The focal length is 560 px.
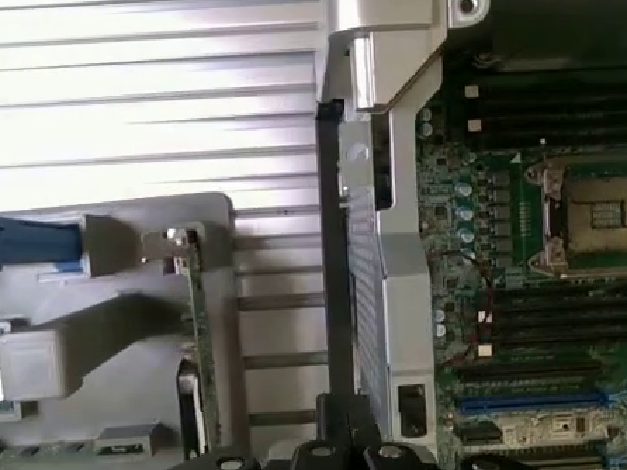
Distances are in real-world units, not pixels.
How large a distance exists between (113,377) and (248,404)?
0.299ft

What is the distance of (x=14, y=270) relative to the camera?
1.172 ft

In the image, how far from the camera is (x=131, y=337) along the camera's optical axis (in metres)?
0.34

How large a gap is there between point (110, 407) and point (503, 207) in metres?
0.28

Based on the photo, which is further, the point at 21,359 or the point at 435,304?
the point at 435,304

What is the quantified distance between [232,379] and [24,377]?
163mm

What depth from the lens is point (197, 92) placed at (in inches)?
14.46

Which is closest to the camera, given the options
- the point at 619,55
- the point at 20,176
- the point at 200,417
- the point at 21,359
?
the point at 21,359

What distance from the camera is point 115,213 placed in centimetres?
36.0

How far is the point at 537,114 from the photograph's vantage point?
1.145 feet

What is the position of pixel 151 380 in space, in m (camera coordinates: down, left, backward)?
(0.096, 0.107, -0.358)

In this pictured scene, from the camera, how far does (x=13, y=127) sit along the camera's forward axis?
0.37 meters

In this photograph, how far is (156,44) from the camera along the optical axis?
0.36 meters

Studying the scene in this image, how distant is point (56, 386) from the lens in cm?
21.8

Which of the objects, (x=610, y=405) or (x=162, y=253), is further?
(x=610, y=405)

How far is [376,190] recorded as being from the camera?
8.42 inches

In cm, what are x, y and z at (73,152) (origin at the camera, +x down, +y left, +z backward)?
(-5.5, 16.0, -36.6)

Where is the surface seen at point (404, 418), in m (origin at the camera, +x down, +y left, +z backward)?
(0.067, -0.033, -0.199)

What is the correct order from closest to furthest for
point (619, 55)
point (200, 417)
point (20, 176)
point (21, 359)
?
point (21, 359), point (200, 417), point (619, 55), point (20, 176)

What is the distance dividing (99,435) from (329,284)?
0.18 meters

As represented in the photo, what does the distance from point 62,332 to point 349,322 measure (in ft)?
0.59

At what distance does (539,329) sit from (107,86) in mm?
321
